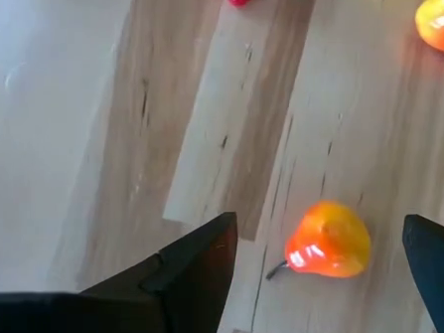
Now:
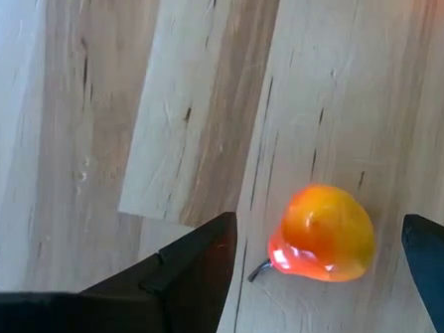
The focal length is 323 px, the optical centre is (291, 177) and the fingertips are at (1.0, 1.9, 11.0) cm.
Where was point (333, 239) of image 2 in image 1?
[339, 243]
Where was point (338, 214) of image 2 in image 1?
[343, 223]
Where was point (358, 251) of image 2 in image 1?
[358, 254]
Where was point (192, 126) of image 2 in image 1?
[227, 151]
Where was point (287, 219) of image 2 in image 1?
[302, 227]
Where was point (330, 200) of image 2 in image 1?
[336, 212]
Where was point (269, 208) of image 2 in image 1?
[286, 219]
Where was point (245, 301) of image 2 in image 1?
[263, 296]
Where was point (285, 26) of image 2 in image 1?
[304, 76]
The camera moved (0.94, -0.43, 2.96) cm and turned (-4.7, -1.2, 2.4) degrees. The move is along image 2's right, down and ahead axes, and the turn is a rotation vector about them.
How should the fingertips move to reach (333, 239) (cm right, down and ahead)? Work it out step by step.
Match in image 1: (339, 243)
Lens distortion: small
Corrected for the turn = (339, 243) rotated by (4.7, 1.2, -2.4) degrees = (347, 214)
Disparity in y = 214 - 239 = -25 px
Pixels from centre = 214 - 177 = 37 px
Depth = (focal length * move down - pixels from centre * move ahead) / disparity = (323 * (-0.43) - 37 * 2.96) / (-25) = (-138.89 - 109.52) / (-25) = -248.41 / (-25) = 9.9 cm
Right of the camera = (x - centre x) * depth / focal length = (333 - 291) * 9.9 / 323 = 1.3 cm
Down from the camera = (y - centre y) * depth / focal length = (239 - 177) * 9.9 / 323 = 1.9 cm
Offset = (right, down, depth) - fingertips = (1.3, 1.9, 9.9) - (1.0, 1.9, 11.0) = (0.3, 0.0, -1.1) cm
Between the fingers? yes
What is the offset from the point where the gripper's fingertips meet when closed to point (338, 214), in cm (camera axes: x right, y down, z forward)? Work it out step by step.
Match in image 1: (343, 223)
Lens distortion: small
Corrected for the turn = (343, 223) rotated by (4.7, 1.2, -2.4) degrees = (351, 194)
Disparity in y = 194 - 214 = -20 px
Pixels from centre = 194 - 177 = 17 px
Depth = (focal length * move down - pixels from centre * move ahead) / disparity = (323 * (-0.43) - 17 * 2.96) / (-20) = (-138.89 - 50.32) / (-20) = -189.21 / (-20) = 9.5 cm
Right of the camera = (x - centre x) * depth / focal length = (338 - 291) * 9.5 / 323 = 1.4 cm
Down from the camera = (y - centre y) * depth / focal length = (214 - 177) * 9.5 / 323 = 1.1 cm
Offset = (right, down, depth) - fingertips = (1.4, 1.1, 9.5) - (1.0, 1.9, 11.0) = (0.4, -0.8, -1.5) cm
Between the fingers? maybe
